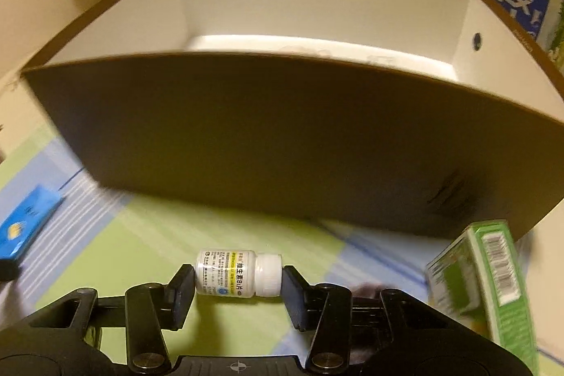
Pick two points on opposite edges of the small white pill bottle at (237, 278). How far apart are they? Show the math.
True span ~ 2.2 cm
Endpoints: (237, 296), (239, 250)
Span in the image = sqrt((239 - 237)**2 + (296 - 250)**2) = 46 px
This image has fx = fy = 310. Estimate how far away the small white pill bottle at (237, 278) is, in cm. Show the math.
Depth = focal length * true span / span in the image = 310 * 2.2 / 46 = 14.8 cm
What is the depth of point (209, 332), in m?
0.164
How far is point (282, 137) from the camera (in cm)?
13.7
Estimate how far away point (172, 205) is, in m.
0.217
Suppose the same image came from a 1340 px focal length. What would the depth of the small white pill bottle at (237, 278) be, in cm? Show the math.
Depth = focal length * true span / span in the image = 1340 * 2.2 / 46 = 64.1 cm
